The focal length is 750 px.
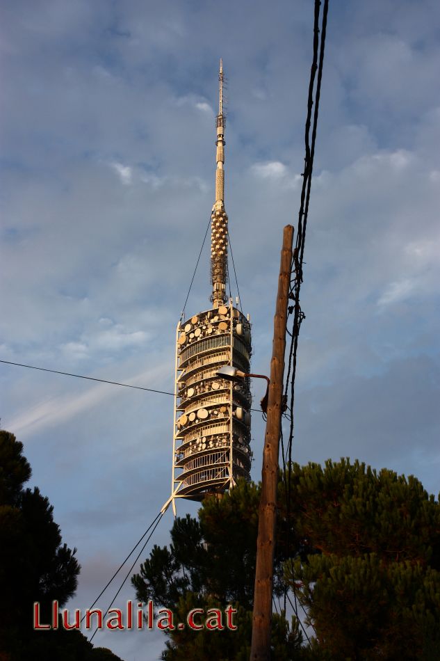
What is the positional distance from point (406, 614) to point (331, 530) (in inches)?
265

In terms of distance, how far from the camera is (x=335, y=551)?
97.2 ft

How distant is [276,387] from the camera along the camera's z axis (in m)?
14.1

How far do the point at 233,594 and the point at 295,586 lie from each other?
7891 millimetres

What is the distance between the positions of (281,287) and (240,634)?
14264mm

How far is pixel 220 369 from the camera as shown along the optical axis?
1370cm

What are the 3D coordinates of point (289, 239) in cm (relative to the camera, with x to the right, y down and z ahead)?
(142, -187, 1538)

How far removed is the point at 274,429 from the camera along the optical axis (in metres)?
13.9

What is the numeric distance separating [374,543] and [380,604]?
4385mm

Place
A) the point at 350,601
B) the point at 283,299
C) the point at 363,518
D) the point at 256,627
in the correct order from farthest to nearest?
the point at 363,518 > the point at 350,601 > the point at 283,299 > the point at 256,627

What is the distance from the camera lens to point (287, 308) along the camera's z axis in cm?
1480

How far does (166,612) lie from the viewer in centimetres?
2898

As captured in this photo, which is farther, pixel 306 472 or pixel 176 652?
pixel 306 472

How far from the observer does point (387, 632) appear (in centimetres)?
2408

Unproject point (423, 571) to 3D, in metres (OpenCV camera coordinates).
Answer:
(7.22, 8.53, 26.67)

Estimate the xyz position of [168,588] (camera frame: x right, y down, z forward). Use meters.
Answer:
(-2.21, 11.09, 32.31)

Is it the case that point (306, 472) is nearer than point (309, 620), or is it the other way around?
point (309, 620)

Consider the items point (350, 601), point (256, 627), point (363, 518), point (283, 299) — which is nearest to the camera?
point (256, 627)

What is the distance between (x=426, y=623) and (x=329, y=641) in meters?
4.06

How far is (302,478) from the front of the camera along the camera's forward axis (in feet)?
104

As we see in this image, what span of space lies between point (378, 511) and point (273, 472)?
1662 cm

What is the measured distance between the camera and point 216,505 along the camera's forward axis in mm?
33625
